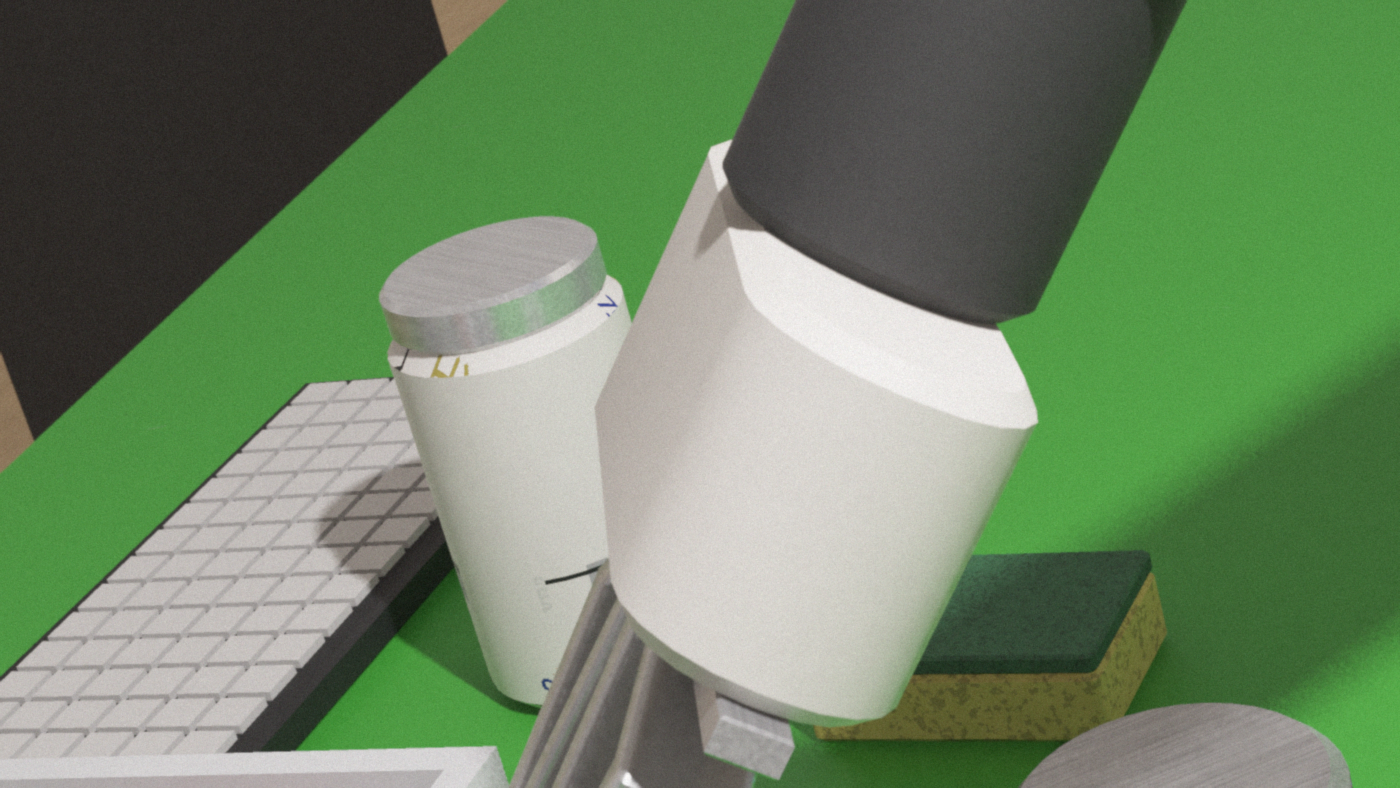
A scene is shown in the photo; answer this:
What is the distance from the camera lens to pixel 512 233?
3.041ft

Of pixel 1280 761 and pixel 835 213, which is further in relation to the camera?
pixel 1280 761

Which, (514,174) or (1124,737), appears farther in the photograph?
(514,174)

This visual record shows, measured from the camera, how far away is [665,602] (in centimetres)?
40.6

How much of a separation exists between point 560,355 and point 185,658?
0.635 feet

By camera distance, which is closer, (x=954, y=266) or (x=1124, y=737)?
(x=954, y=266)

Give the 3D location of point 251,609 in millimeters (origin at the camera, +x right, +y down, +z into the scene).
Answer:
(-147, 71, 1024)

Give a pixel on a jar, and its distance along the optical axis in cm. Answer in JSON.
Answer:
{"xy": [512, 424], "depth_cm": 89.3}

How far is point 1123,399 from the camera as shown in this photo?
103.8 centimetres

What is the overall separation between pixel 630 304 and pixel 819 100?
0.813m

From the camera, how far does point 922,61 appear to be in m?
0.413

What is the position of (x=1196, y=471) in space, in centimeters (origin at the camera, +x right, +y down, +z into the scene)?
(15.6, 2.4, 97.7)

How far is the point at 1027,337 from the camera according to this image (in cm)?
110.5

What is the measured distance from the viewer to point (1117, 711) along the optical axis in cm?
84.7

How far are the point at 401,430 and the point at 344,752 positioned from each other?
0.349 metres

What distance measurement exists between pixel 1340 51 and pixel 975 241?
0.905 m

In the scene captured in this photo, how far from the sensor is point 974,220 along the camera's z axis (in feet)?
1.374

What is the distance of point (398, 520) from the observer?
1.057 metres
